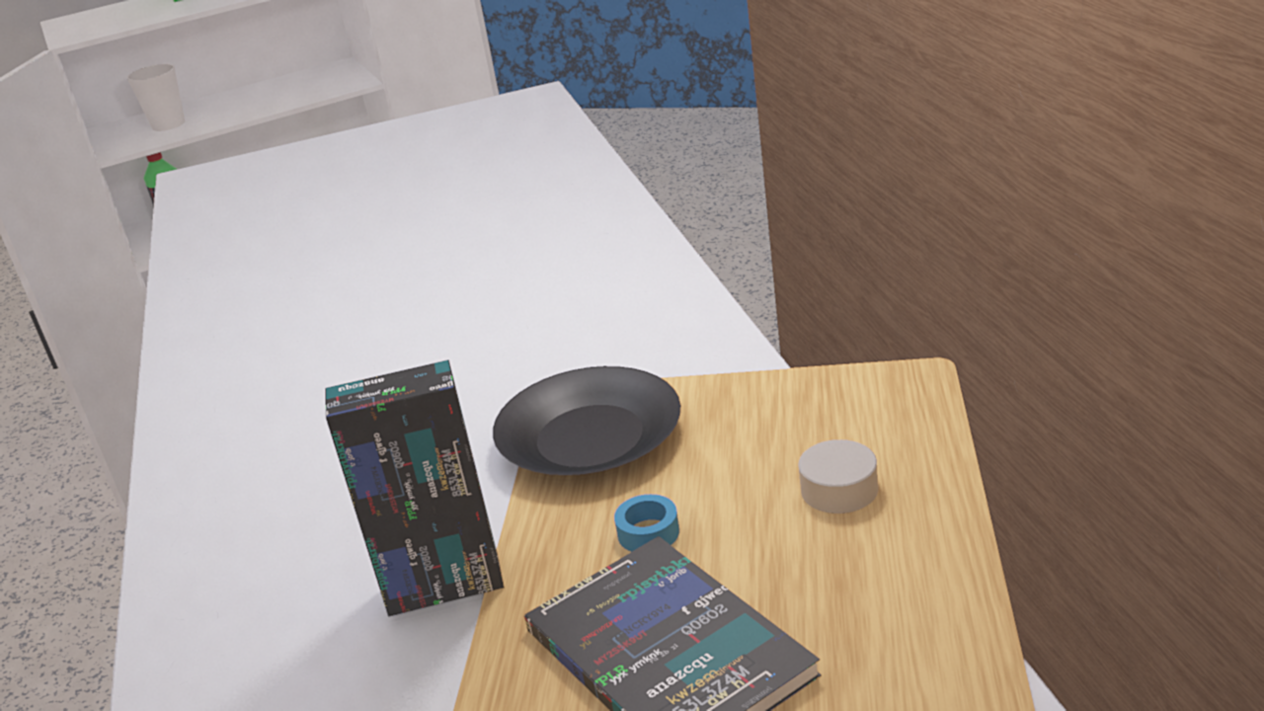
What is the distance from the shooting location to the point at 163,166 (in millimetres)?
2614

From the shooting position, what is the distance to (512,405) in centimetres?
113.2

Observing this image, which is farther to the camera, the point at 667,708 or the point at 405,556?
the point at 405,556

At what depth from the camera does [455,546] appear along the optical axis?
0.930 meters

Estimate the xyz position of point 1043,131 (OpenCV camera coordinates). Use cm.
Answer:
(39.2, -21.3, 123.5)

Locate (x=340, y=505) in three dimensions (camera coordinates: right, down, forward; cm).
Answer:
(-24.4, 12.5, 108.1)

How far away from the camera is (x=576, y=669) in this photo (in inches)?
33.93

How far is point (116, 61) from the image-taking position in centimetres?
255.5

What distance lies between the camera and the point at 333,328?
135.2 centimetres

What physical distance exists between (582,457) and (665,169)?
269.0 centimetres

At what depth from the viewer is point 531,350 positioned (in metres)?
1.257

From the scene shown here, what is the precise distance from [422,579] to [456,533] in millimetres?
46

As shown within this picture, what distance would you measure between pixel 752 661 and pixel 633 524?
190 millimetres

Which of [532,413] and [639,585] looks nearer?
[639,585]

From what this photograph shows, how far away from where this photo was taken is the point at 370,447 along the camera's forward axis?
875mm

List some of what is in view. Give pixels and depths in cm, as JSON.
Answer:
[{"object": "box", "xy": [414, 486], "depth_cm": 89.7}, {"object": "cylinder", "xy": [838, 476], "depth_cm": 97.2}]

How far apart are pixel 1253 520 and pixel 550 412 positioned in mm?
598

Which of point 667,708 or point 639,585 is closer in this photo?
point 667,708
